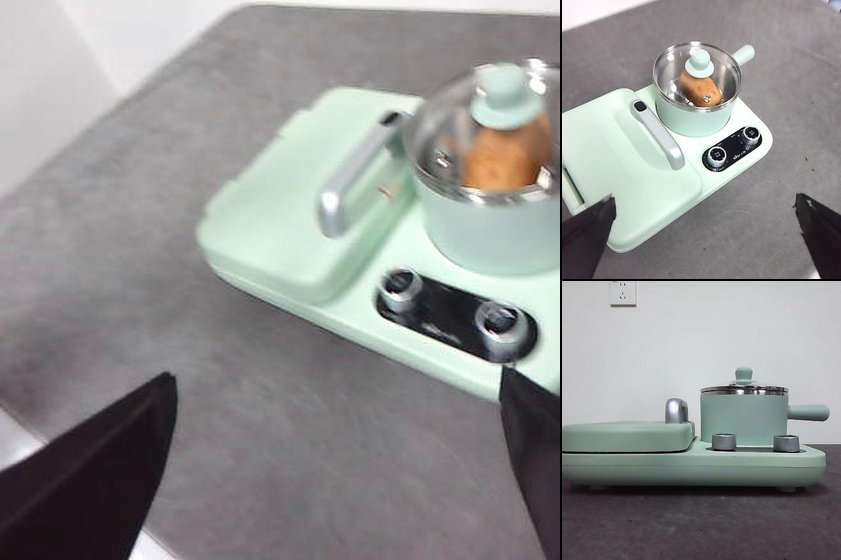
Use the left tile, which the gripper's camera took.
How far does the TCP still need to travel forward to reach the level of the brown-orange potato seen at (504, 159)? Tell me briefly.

32.3 centimetres in the pointing direction.

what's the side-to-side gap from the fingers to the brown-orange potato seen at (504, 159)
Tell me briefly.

Estimate: 12.4 centimetres to the right.

